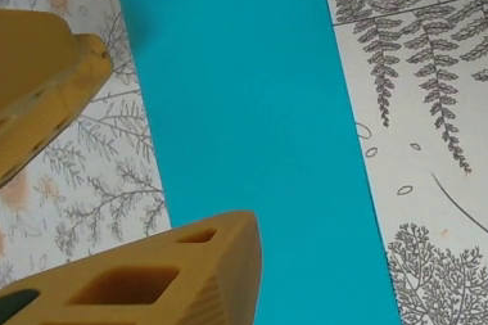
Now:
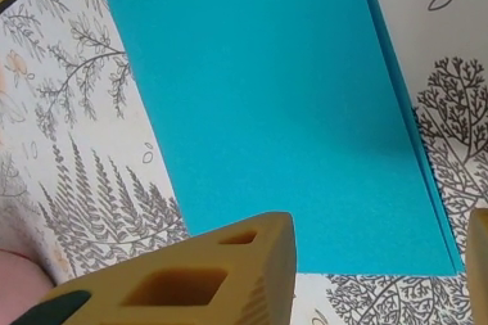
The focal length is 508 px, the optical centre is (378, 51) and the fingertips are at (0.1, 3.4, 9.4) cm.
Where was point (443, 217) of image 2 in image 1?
out of view
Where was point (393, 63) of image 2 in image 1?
[377, 222]
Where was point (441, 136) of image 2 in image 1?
[401, 272]
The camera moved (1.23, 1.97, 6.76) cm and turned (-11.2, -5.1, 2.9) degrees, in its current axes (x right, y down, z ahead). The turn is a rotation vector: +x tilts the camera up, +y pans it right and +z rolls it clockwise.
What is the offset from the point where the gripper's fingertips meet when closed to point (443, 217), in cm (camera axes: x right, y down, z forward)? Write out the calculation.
In image 1: out of view, so can't triangulate
Estimated depth ~ 10.6 cm
Right of the camera = (x - centre x) * depth / focal length = (443 - 378) * 10.6 / 508 = 1.4 cm
Down from the camera = (y - centre y) * depth / focal length = (217 - 51) * 10.6 / 508 = 3.5 cm
From the fingertips = (right, down, depth) - fingertips = (1.4, 3.5, 10.6) - (0.1, 3.4, 9.4) = (1.3, 0.1, 1.2) cm
Between the fingers? maybe
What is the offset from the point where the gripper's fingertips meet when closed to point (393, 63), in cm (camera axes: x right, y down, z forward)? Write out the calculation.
In image 1: (377, 222)
Lens distortion: small
Corrected for the turn = (377, 222) rotated by (11.2, 5.1, -2.9) degrees = (427, 116)
Disparity in y = 116 - 63 = 53 px
Pixels from centre = 116 - 51 = 65 px
Depth = (focal length * move down - pixels from centre * move ahead) / disparity = (508 * 1.97 - 65 * 6.76) / 53 = (1000.76 - 439.4) / 53 = 561.36 / 53 = 10.6 cm
Right of the camera = (x - centre x) * depth / focal length = (393 - 378) * 10.6 / 508 = 0.3 cm
Down from the camera = (y - centre y) * depth / focal length = (63 - 51) * 10.6 / 508 = 0.3 cm
From the fingertips = (right, down, depth) - fingertips = (0.3, 0.3, 10.6) - (0.1, 3.4, 9.4) = (0.2, -3.1, 1.2) cm
Between the fingers? no
